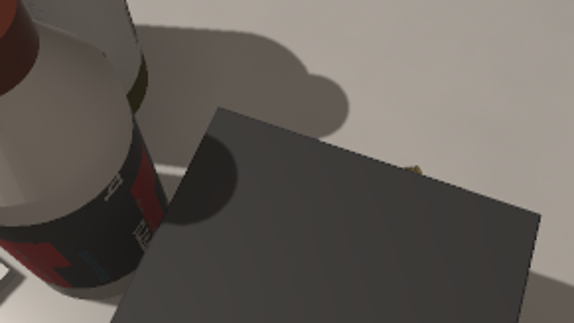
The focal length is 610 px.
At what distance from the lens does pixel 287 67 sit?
275 mm

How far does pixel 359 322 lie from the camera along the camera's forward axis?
0.526ft

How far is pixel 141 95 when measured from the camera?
0.262 meters

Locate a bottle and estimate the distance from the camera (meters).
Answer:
(18, 125), 0.141 meters

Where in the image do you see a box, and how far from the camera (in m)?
(326,310), 0.162 m

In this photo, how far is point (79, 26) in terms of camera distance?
20.5 centimetres

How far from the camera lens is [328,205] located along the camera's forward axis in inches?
6.96

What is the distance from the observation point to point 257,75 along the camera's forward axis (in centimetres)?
27.3

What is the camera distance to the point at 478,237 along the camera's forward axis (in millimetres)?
172
